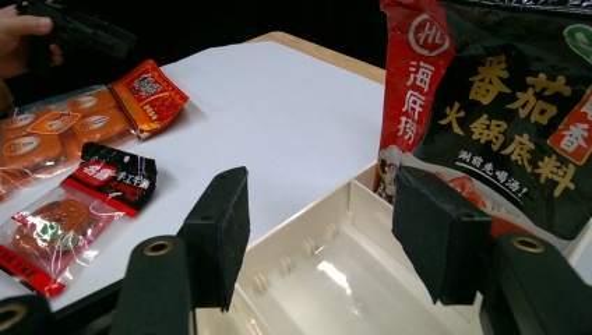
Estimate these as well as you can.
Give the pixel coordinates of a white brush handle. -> No white brush handle in view.
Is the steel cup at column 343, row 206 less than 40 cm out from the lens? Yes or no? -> Steel cup not found.
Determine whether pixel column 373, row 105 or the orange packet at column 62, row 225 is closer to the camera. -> The orange packet at column 62, row 225.
